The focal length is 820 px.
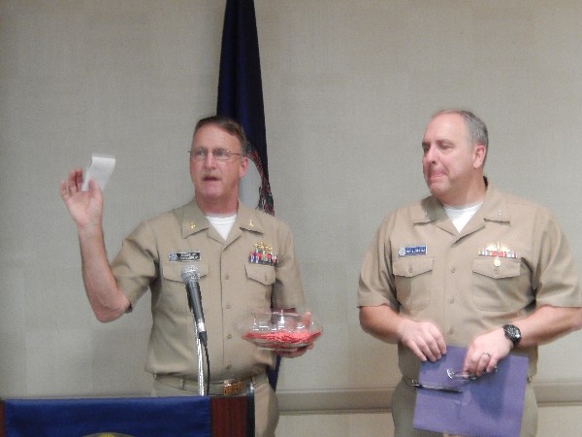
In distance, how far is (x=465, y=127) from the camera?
111 inches

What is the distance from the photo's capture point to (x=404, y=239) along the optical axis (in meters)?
2.86

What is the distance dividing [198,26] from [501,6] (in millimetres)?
1520

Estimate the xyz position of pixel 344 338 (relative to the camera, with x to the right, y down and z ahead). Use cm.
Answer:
(27, 59, 404)

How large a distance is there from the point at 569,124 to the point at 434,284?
1.75 metres

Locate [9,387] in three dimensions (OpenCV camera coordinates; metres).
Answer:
(-1.36, 0.82, 3.95)

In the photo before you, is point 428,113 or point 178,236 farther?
point 428,113

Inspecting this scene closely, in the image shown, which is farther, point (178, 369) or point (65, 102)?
point (65, 102)

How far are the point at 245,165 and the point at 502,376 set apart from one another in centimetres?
122

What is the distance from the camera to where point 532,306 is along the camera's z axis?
281cm

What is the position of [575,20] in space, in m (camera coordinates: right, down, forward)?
(1.43, -0.99, 4.12)

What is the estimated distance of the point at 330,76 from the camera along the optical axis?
408cm

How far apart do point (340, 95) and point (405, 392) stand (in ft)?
5.73

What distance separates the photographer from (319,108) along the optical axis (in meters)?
4.07

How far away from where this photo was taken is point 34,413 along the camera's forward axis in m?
2.00

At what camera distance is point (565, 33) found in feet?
13.5

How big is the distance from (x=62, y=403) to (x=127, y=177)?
83.1 inches

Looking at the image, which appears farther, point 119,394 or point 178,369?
point 119,394

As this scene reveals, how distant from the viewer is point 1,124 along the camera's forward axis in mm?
3982

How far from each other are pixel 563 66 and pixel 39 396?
305cm

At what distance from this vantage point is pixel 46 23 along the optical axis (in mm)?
4012
